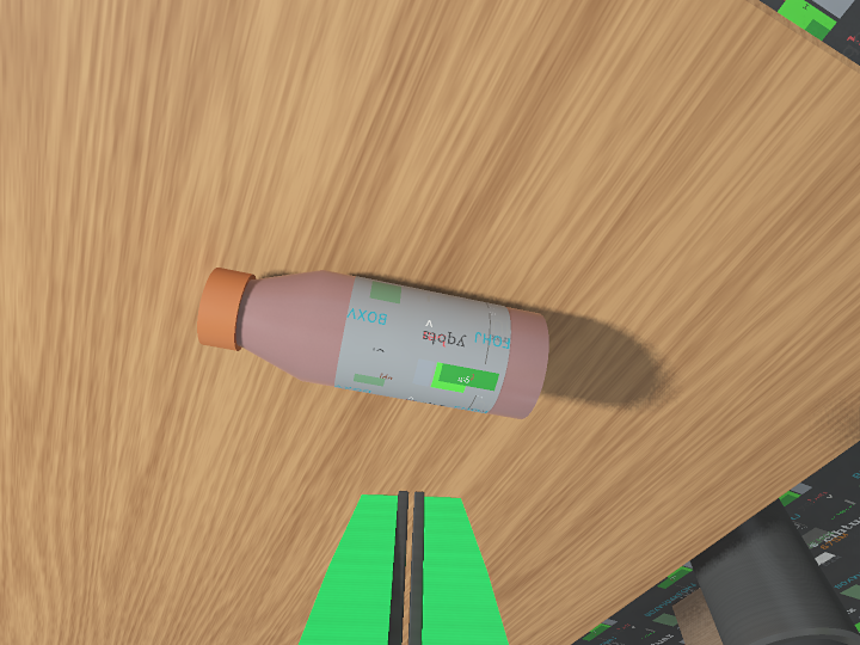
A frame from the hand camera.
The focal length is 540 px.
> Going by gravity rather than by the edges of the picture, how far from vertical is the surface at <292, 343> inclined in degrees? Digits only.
65
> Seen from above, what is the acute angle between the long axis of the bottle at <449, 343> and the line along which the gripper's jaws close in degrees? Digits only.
11
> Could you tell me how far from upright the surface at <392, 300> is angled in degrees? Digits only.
10
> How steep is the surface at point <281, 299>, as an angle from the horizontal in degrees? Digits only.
64
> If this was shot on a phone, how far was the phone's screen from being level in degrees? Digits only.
37
